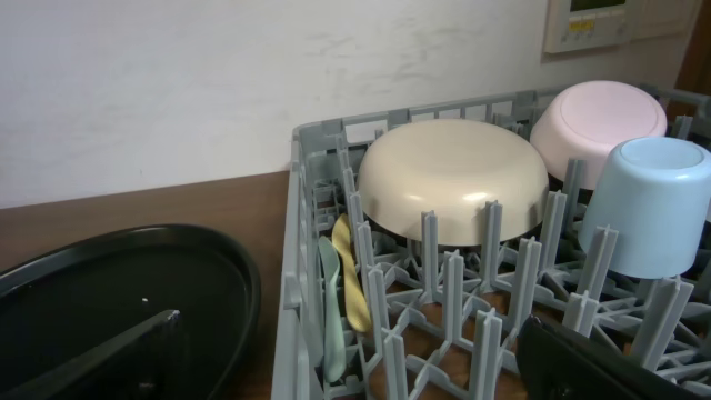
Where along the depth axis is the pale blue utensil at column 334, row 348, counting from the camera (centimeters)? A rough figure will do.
26 cm
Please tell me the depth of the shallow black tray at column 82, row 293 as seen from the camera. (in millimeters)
390 mm
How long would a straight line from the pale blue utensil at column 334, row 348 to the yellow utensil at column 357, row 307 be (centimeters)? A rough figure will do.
4 cm
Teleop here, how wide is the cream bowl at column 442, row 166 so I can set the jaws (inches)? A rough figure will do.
7 in
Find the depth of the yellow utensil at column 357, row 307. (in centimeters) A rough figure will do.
29 cm
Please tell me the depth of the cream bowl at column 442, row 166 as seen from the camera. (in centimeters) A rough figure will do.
34 cm
